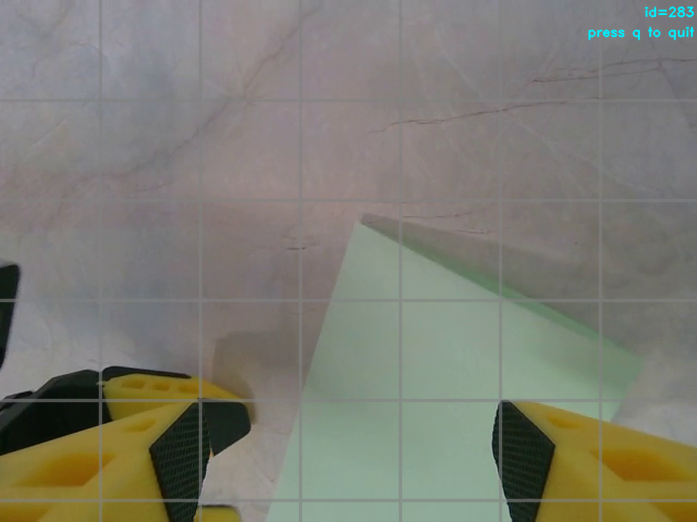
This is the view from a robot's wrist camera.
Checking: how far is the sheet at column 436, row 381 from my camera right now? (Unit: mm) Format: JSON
{"result_mm": 145}
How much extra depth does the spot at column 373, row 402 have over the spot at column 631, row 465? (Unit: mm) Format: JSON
{"result_mm": 90}
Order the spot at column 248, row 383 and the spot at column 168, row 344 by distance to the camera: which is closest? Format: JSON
{"result": "spot at column 248, row 383"}
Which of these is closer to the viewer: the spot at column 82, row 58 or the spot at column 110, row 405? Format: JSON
{"result": "spot at column 110, row 405"}
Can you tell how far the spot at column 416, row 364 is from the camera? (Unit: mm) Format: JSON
{"result_mm": 148}
